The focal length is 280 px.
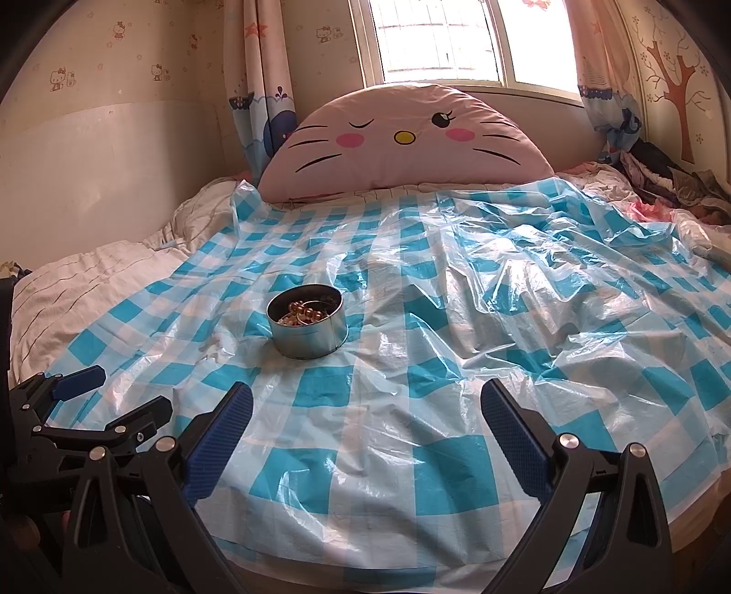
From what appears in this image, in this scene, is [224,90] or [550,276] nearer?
[550,276]

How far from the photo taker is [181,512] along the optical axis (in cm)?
4.1

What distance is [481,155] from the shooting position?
0.804 meters

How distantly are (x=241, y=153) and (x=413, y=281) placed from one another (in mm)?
1267

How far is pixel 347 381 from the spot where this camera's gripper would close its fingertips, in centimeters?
15.3

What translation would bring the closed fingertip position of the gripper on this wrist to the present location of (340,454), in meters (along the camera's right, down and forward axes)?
(-0.022, 0.075, 0.062)

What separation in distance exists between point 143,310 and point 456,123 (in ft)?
3.481

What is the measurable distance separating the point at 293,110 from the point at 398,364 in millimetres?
1197

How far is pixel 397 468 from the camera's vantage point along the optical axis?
0.174m

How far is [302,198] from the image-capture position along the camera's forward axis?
101.2 cm

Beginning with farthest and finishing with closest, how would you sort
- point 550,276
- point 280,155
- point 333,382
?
point 280,155, point 550,276, point 333,382

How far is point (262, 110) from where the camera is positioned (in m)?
0.864

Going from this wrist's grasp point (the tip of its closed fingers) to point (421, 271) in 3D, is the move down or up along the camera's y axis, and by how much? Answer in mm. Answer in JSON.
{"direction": "up", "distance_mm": 90}

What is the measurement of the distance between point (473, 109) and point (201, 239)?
3.407 feet

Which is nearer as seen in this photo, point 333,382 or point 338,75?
point 333,382

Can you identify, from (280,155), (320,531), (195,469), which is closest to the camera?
(195,469)

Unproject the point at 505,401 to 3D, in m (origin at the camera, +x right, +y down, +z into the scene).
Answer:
(0.049, 0.034, 0.087)

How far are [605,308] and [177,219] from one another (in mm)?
1169

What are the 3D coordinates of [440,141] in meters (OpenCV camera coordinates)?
(0.252, -0.568, 0.825)

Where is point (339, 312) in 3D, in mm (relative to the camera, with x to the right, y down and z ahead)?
(-32, 7, 330)

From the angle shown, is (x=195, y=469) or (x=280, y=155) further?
(x=280, y=155)

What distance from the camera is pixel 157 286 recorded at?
46.9cm

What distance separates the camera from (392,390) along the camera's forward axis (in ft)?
0.831

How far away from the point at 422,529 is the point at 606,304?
1.060 ft

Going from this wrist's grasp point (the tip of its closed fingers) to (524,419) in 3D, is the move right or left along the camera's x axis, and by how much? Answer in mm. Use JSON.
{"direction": "right", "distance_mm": 49}

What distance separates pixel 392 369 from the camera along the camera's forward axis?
28.4cm

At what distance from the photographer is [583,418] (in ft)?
0.539
